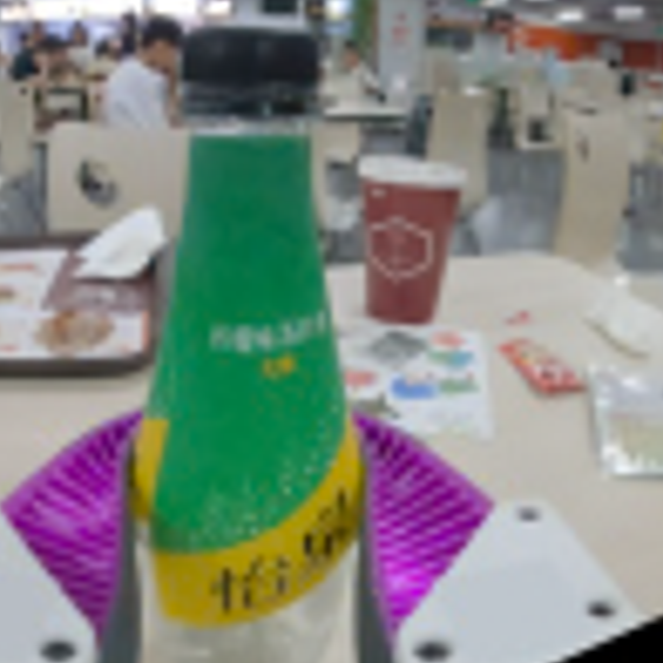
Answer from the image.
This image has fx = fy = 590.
The picture puts the green bottle at (246, 382) at a depth of 10.1 cm.
The picture puts the red cup at (409, 240) at a depth of 44.5 cm.
The picture puts the spot at (531, 463) at a depth of 32.1 cm.
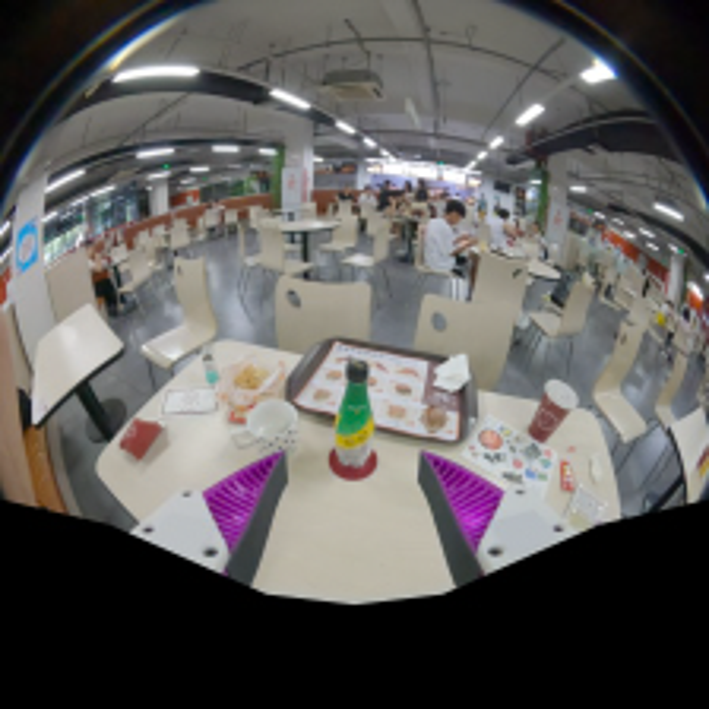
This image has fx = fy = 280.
The picture puts the bottle at (356, 416) at a depth of 38.4 cm.
The picture puts the pale table at (349, 555) at a depth of 32.6 cm.
The picture puts the orange cup at (552, 413) at a depth of 44.4 cm.
